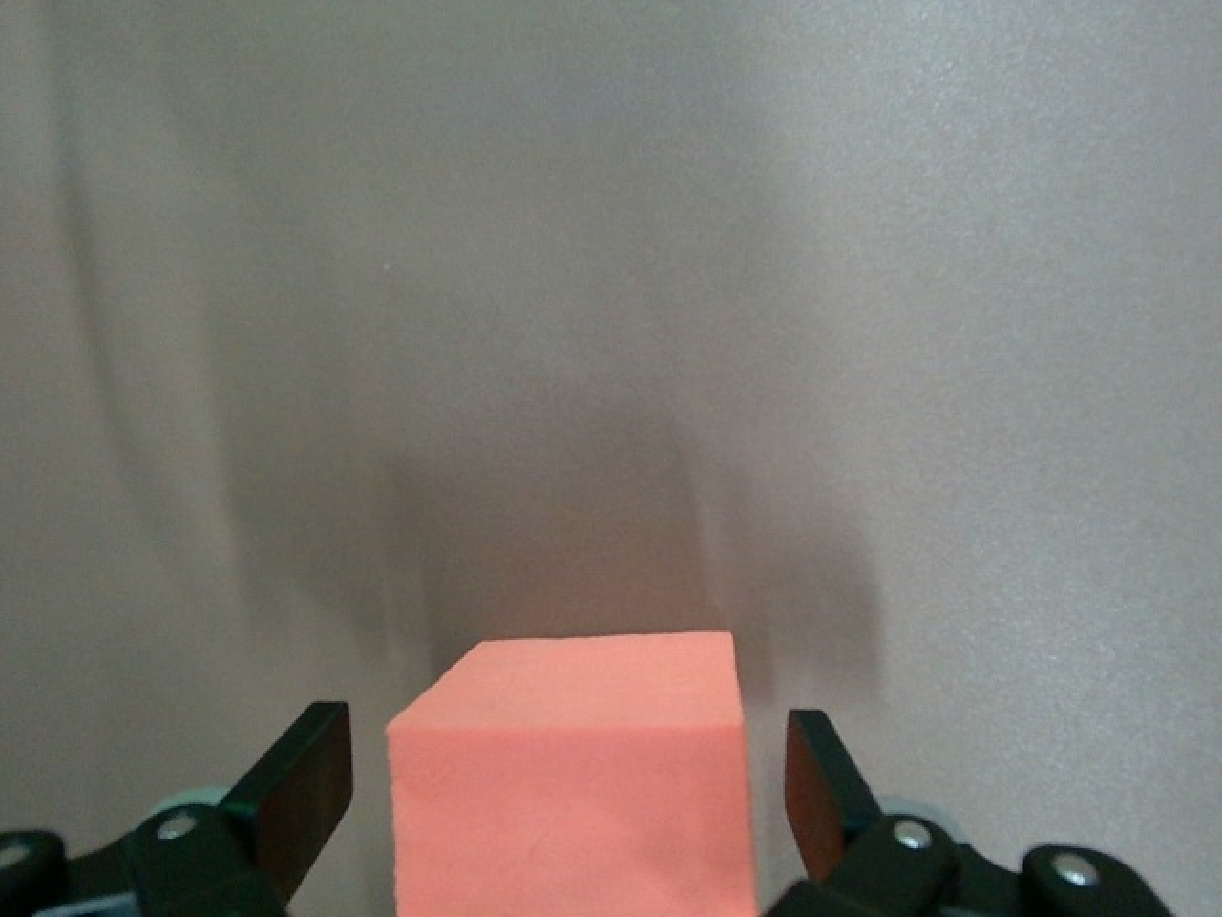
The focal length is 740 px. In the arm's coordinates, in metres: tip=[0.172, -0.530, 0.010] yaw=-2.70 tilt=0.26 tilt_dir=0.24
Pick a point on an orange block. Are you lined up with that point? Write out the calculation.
Orange block: at (573, 803)
Going straight down, the gripper lands at: (570, 746)
Gap right in the picture ≈ 0.015 m
Gap up in the picture ≈ 0.011 m, ignoring height (the point only appears below the landing spot because of the viewpoint)
Picture right, in the arm's axes = (cos(yaw), sin(yaw)) = (cos(-2.70), sin(-2.70)) = (-0.904, -0.427)
Picture up, in the arm's axes = (-sin(yaw), cos(yaw)) = (0.427, -0.904)
Move = gap right · picture right + gap up · picture up = 0.015 · (-0.904, -0.427) + 0.011 · (0.427, -0.904) = (-0.009, -0.016) m
Target = tip + move = (0.172, -0.530) + (-0.009, -0.016) = (0.163, -0.546) m
Distance to move = √((-0.009)² + (-0.016)²) = 0.018 m
Lined up (within 0.02 m)? 0.018 < 0.02, so yes
